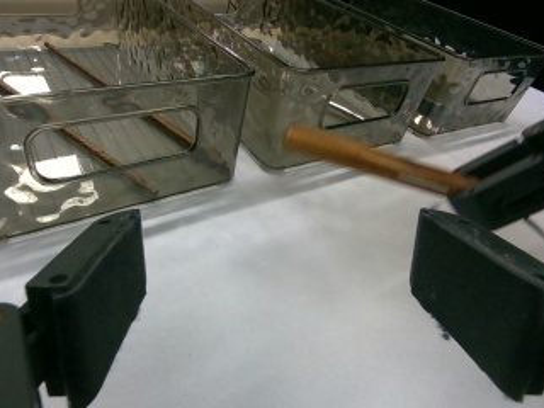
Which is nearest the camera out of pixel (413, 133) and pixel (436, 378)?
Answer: pixel (436, 378)
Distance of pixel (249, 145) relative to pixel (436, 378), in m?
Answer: 0.185 m
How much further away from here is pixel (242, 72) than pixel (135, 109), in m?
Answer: 0.038 m
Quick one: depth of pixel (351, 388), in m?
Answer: 0.157 m
